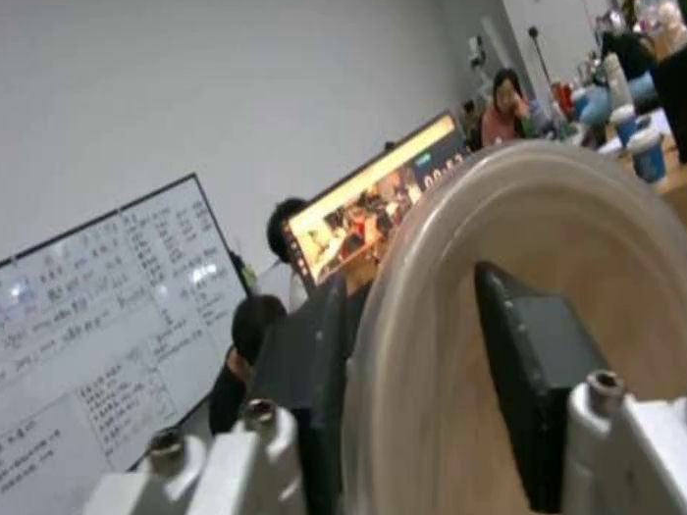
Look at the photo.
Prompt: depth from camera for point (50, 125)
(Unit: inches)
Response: Its depth is about 96.8 inches.

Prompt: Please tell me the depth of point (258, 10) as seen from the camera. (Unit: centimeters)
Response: 374.1 centimeters.

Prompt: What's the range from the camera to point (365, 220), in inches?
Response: Approximately 58.1 inches.

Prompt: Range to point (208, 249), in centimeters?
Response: About 286.5 centimeters.

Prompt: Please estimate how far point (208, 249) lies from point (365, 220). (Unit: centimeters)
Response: That's roughly 163.4 centimeters.

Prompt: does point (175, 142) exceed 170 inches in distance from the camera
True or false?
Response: False.

